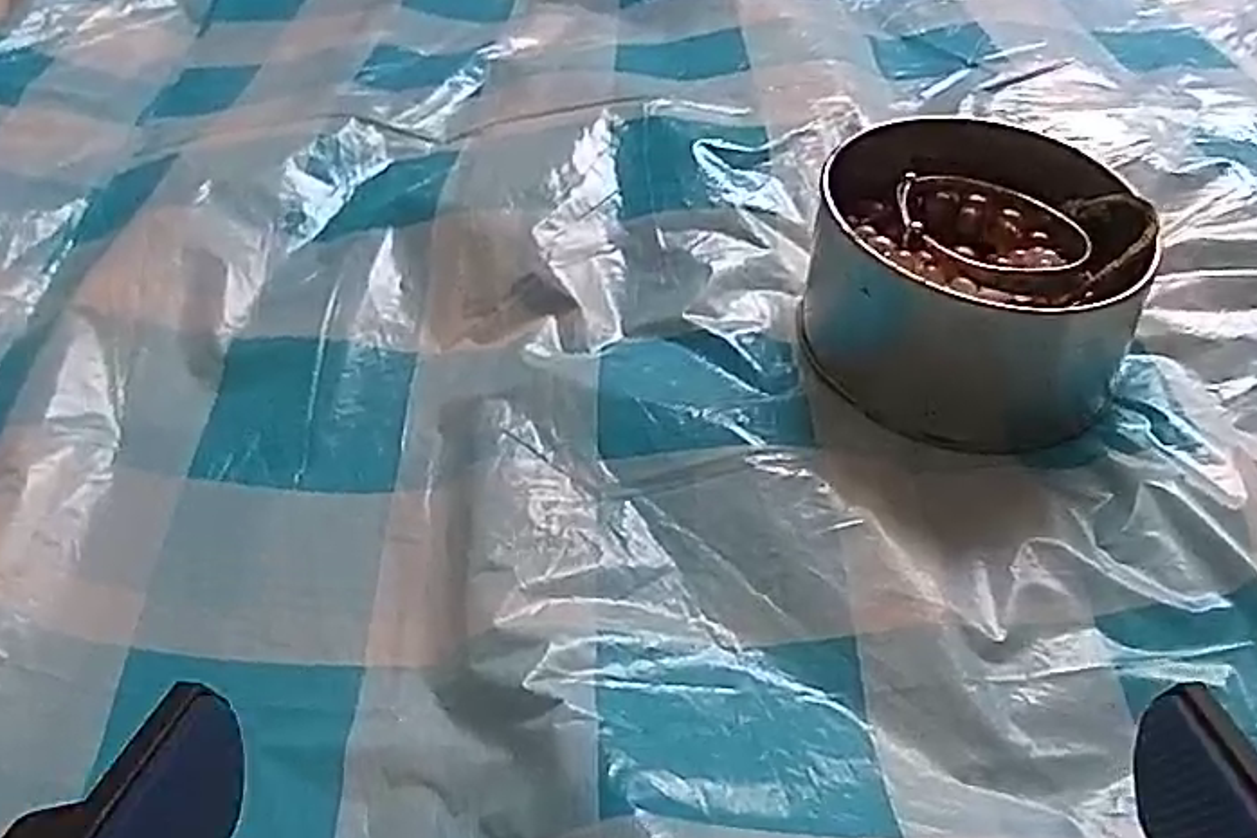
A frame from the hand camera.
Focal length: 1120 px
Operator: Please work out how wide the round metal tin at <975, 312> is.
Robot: 8.9 cm
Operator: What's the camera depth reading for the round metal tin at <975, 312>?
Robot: 26.7 cm
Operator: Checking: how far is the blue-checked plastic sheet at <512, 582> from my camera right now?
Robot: 24.5 cm
